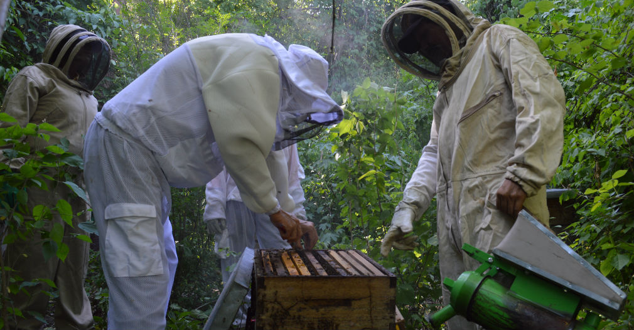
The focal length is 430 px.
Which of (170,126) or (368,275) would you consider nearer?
(368,275)

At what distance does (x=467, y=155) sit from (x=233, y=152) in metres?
1.05

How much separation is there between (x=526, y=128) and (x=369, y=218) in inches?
62.2

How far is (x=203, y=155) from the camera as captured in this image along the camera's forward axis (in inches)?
88.1

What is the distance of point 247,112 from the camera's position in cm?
200

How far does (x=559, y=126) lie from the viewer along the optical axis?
5.55ft

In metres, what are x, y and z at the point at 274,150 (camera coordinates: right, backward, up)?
(-0.27, -2.68, 0.09)

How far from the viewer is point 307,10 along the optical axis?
10625 mm

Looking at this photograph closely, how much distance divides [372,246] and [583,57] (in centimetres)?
182

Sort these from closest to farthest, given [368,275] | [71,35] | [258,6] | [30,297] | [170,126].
1. [368,275]
2. [170,126]
3. [30,297]
4. [71,35]
5. [258,6]

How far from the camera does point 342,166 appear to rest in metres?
3.11

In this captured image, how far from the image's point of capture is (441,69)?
7.32ft

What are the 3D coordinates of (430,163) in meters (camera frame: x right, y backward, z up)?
(0.66, -2.51, 0.01)

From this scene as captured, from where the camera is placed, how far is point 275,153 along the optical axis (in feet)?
9.28

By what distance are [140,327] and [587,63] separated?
3.42 metres

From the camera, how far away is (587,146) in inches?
104

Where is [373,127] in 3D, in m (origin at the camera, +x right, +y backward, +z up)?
(0.40, -3.08, 0.27)

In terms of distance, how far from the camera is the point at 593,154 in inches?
106

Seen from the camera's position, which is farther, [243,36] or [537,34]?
[537,34]

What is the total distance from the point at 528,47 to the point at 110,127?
1916mm

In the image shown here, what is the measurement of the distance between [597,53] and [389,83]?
7.89 m

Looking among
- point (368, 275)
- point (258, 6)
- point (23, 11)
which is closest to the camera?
point (368, 275)

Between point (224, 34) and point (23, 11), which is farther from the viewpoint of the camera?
point (23, 11)
